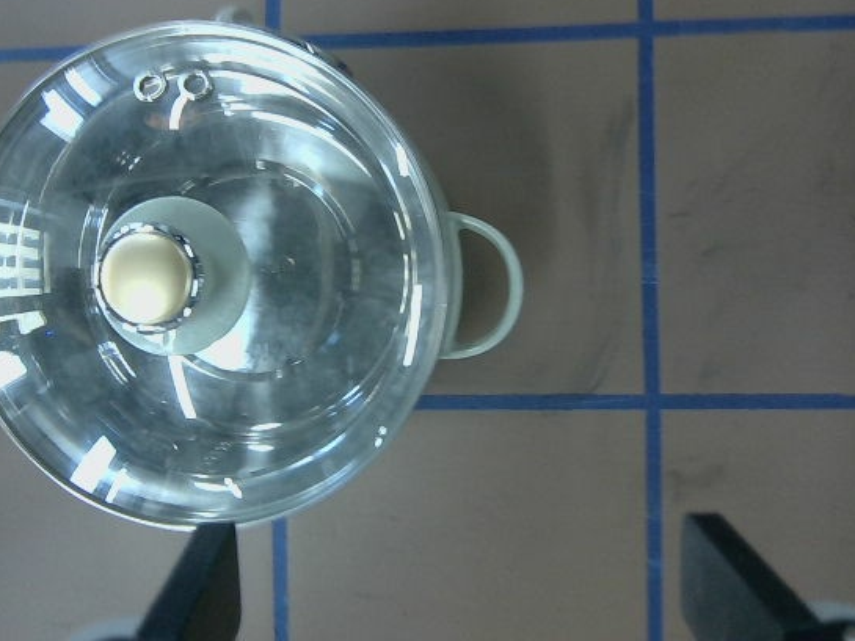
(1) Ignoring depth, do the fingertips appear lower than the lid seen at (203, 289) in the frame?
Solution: Yes.
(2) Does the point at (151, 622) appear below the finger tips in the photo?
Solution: Yes.
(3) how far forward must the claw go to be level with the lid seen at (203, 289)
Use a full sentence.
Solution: The along-axis distance from the fingertips to the lid seen at (203, 289) works out to 14.7 cm.
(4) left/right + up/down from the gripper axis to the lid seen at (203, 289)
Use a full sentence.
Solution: To line the gripper up with the lid seen at (203, 289) in its own frame, it should move 9.5 cm left and 3.5 cm up.
